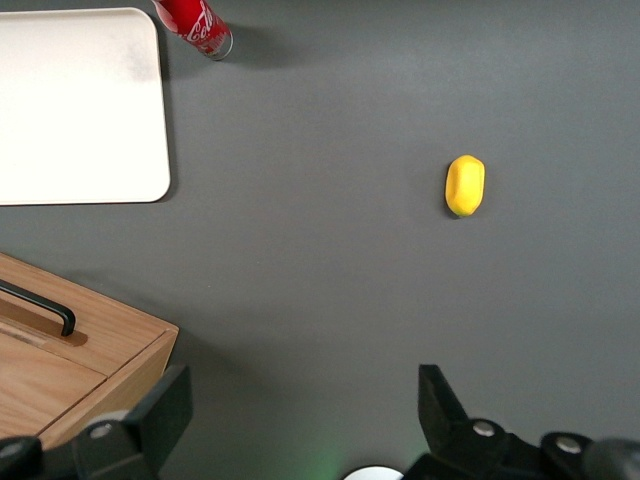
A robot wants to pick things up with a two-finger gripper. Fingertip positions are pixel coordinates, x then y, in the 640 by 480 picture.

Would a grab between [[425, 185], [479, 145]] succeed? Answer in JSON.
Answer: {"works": false, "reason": "slips"}

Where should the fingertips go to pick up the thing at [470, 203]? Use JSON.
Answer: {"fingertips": [[438, 185], [485, 186]]}

